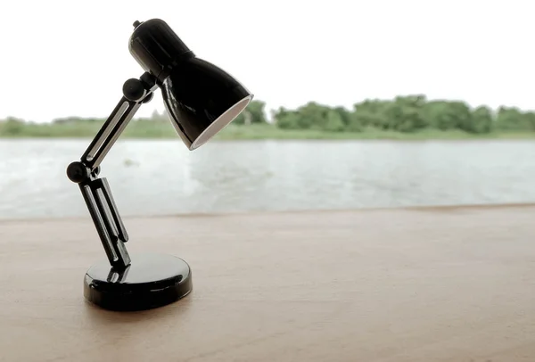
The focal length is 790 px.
Q1. camera to the lamp base at (138, 283) distance pls
No need to be exact.
A1. 48 centimetres

Q2. Compute the norm of the vector from the lamp base at (138, 283) to the black desk lamp at (193, 123). No need to be exact.
A2. 10 centimetres

Q3. Depth reading at the lamp shade rim? No need to be exact.
A3. 47 centimetres

Q4. Estimate the distance from the camera to the black desk lamp. No need to be exact.
A4. 45 centimetres

Q5. Kindly provide the distance between point (169, 84) and the lamp shade rim at (221, 122). No need to be exact.
A5. 4 centimetres

Q6. Point (92, 155) is how far from the camera? No need to be exact.
A6. 48 centimetres

Q7. Point (213, 102) — depth? No need to be exact.
A7. 44 centimetres

Q8. Camera distance of point (200, 113)? No need to be exact.
A8. 44 centimetres

